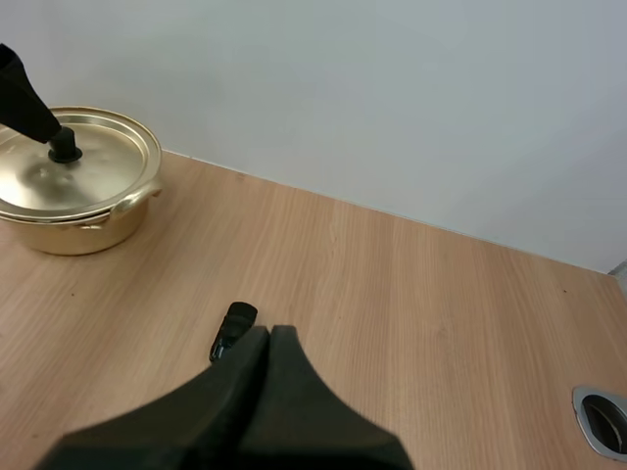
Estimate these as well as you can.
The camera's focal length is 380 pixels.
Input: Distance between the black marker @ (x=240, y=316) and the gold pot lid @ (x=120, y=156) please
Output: Roughly 199 millimetres.
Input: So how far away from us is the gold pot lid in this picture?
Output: The depth is 375 millimetres.
